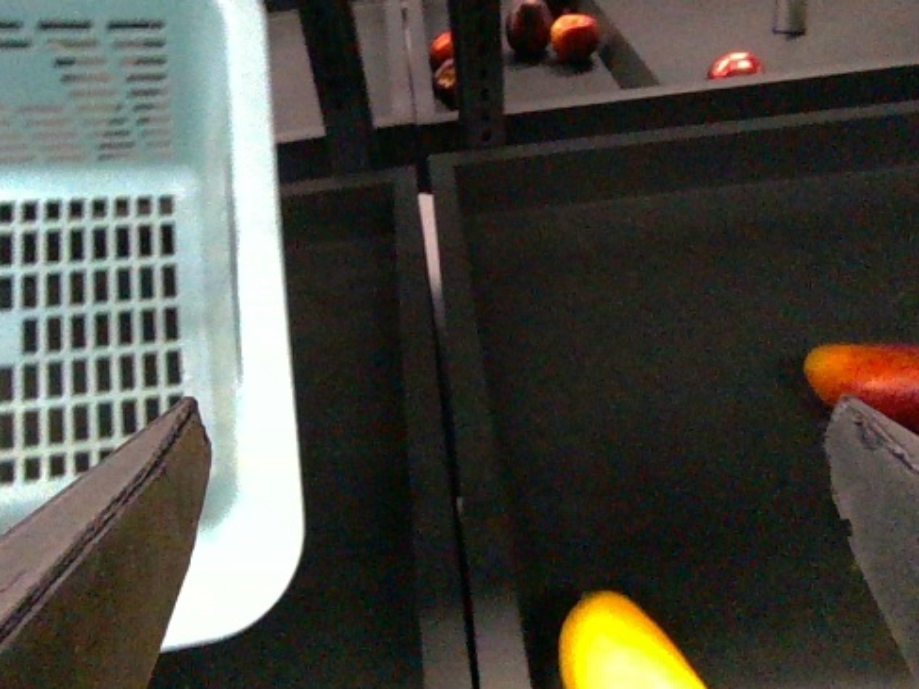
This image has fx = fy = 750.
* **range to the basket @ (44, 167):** 45 cm.
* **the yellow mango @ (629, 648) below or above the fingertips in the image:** Below.
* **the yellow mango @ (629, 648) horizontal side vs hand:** Right.
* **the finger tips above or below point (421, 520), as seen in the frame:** Above.
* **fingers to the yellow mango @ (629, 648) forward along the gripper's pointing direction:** 17 cm.
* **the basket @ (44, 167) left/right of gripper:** Left.
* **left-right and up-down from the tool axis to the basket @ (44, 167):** 25 cm to the left, 11 cm down.
